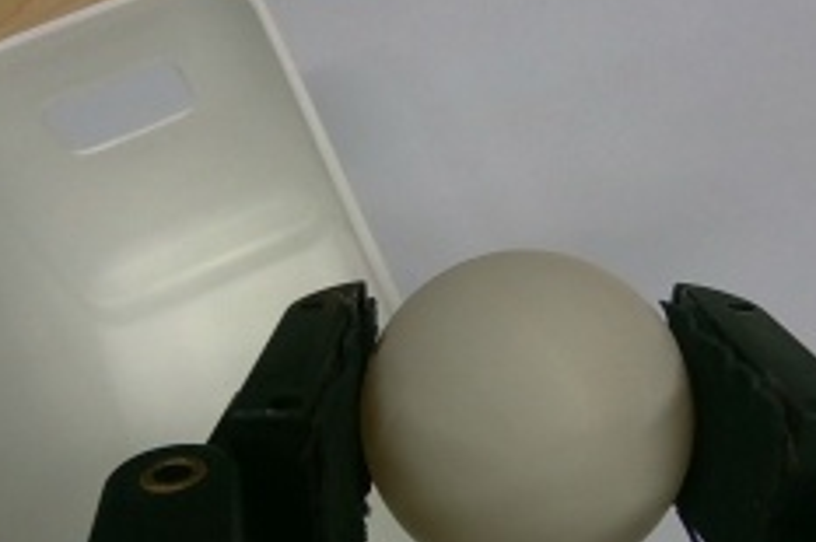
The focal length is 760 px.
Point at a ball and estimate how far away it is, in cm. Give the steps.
Location: (527, 407)
Edges: (362, 417), (691, 417)
Size in the image = 691 - 362 = 329 px
Actual size ≈ 3.9 cm
Depth = focal length · actual size / size in the image = 760 · 3.9 / 329 = 9.0 cm
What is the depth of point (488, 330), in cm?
8.8
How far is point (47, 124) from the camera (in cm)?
21.7
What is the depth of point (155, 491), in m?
0.068
